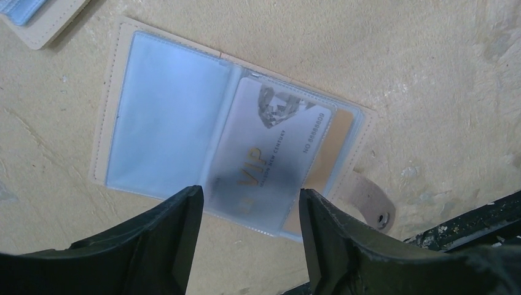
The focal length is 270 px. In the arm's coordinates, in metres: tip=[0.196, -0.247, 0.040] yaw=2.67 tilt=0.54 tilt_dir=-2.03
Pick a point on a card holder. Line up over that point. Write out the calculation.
Card holder: at (211, 123)
Going straight down, the gripper lands at: (252, 180)
Offset right in the image ≈ -0.024 m
Offset up in the image ≈ 0.035 m
Image right, in the arm's axes = (cos(yaw), sin(yaw)) = (cos(2.67), sin(2.67)) = (-0.891, 0.454)
Image up, in the arm's axes = (-sin(yaw), cos(yaw)) = (-0.454, -0.891)
Move = offset right × image right + offset up × image up = -0.024 × (-0.891, 0.454) + 0.035 × (-0.454, -0.891) = (0.005, -0.042) m
Target = tip + move = (0.196, -0.247) + (0.005, -0.042) = (0.201, -0.289) m
Distance to move = √(0.005² + (-0.042)²) = 0.042 m
Lined up before moving (within 0.02 m)? 0.042 ≥ 0.02, so no
